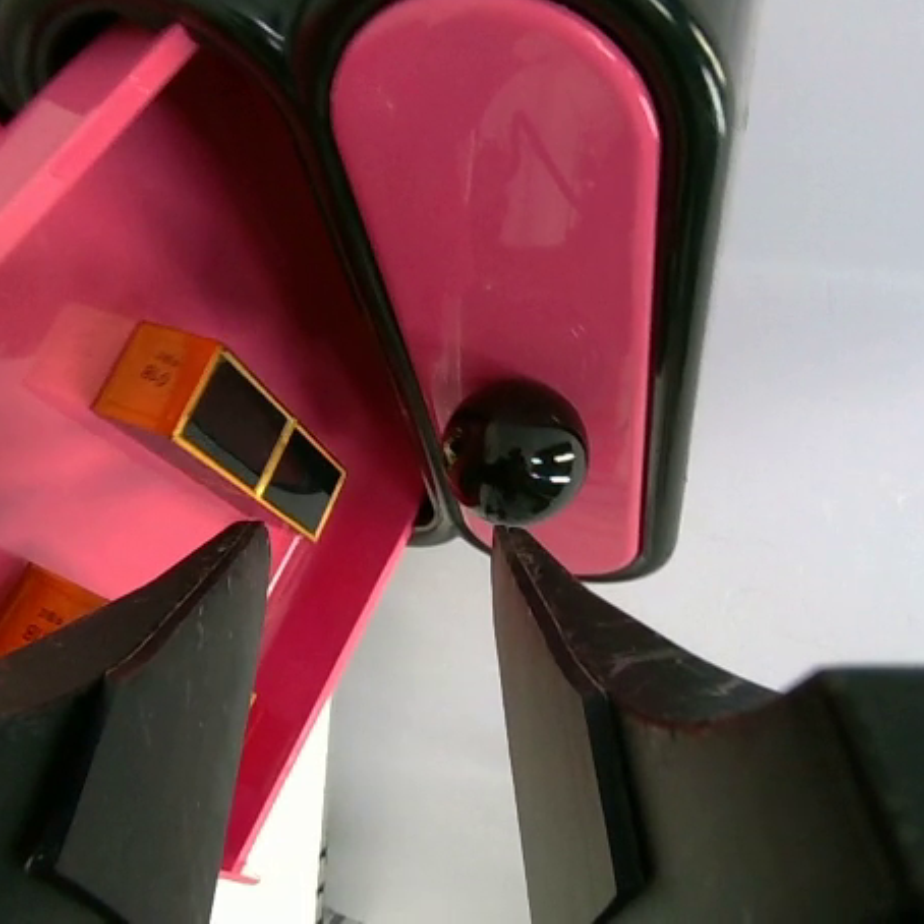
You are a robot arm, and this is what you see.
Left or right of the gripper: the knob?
Right.
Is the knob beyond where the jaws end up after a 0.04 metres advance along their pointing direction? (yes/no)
No.
